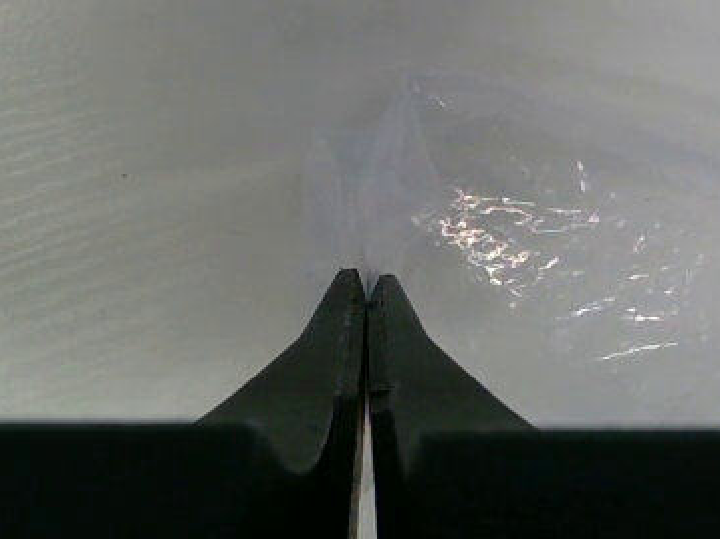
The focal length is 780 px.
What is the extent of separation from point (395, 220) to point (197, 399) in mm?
62

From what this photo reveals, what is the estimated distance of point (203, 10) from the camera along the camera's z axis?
154 millimetres

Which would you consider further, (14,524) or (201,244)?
(201,244)

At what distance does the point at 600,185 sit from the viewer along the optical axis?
0.196 metres

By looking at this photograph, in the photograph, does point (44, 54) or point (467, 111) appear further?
point (467, 111)

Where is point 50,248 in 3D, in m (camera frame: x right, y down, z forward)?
(-0.064, -0.005, 0.162)

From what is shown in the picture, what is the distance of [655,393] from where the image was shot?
22.9cm

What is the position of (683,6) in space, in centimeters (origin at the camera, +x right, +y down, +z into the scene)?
(8.2, -6.6, 18.7)

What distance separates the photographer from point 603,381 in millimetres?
221

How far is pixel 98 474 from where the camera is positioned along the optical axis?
0.110ft

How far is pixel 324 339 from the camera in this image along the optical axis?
0.361 feet

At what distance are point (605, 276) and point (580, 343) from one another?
20mm

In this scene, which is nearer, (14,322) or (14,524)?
(14,524)

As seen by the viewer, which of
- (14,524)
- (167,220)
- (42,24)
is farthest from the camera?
(167,220)

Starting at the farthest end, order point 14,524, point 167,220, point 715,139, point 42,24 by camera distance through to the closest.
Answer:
point 715,139 → point 167,220 → point 42,24 → point 14,524

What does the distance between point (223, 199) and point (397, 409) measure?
0.095 meters

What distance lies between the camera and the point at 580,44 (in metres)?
0.182

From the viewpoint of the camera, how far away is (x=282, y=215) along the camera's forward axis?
0.570 feet

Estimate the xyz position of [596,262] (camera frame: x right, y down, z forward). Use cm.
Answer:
(6.3, -0.2, 20.5)

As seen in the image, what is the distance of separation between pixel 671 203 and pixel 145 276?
0.136m

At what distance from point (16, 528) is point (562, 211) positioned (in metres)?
0.178

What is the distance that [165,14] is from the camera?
0.153 meters

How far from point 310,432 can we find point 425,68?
11.4 centimetres
